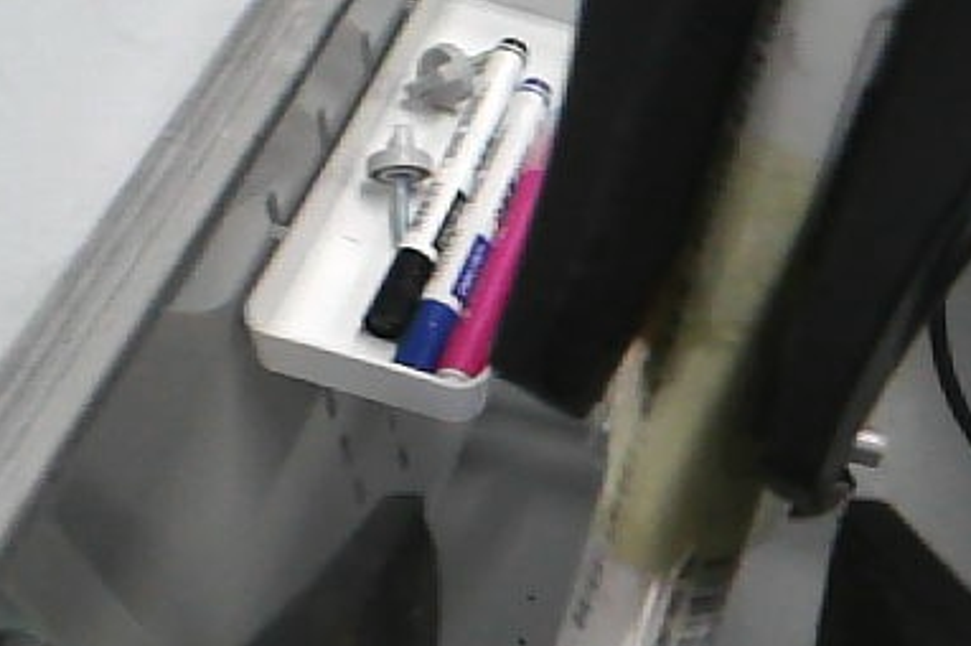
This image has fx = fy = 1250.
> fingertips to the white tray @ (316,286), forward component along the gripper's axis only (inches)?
12.4 inches
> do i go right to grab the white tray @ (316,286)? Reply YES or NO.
NO
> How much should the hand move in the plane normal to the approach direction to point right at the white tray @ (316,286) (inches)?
left 4.2 inches / down 4.1 inches
